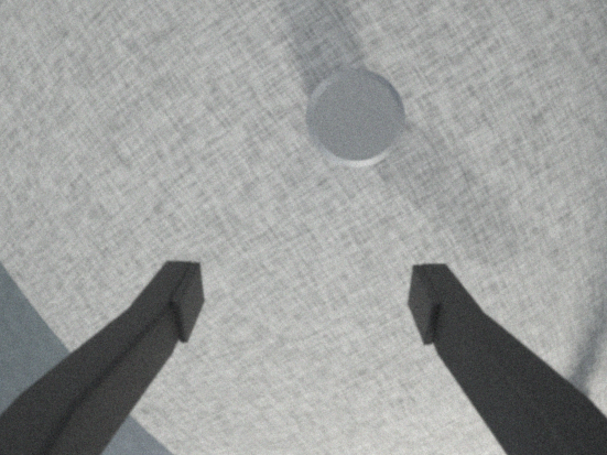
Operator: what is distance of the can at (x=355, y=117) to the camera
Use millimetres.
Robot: Somewhere near 200 millimetres.
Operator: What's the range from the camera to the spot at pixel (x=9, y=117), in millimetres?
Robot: Close to 339 millimetres.
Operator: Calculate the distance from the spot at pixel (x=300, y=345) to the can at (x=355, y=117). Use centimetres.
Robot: Straight line: 27.5 centimetres.
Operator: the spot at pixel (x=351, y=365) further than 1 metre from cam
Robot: No
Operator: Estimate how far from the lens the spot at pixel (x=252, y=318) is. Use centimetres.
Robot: Its depth is about 39.9 centimetres.
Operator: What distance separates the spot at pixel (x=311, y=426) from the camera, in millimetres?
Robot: Close to 448 millimetres.
